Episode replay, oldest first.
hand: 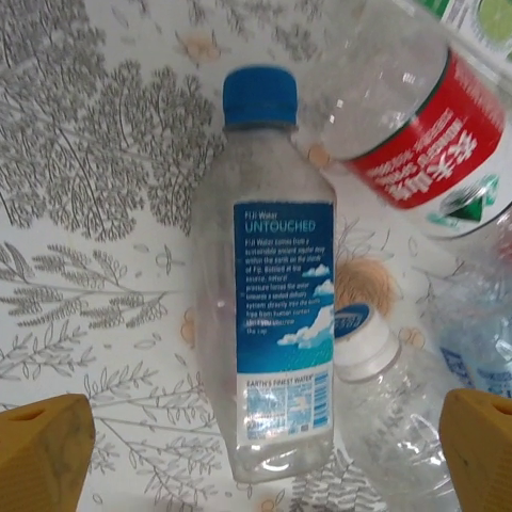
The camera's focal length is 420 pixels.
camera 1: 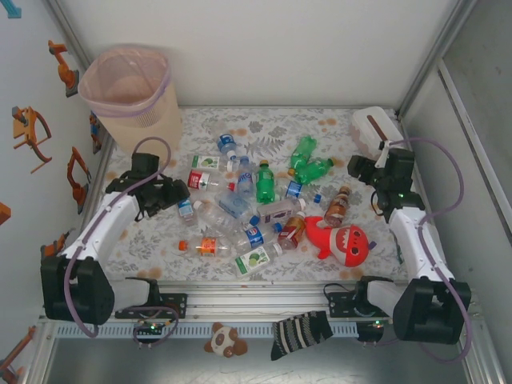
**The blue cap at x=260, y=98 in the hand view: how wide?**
I'd say 2.9 centimetres.

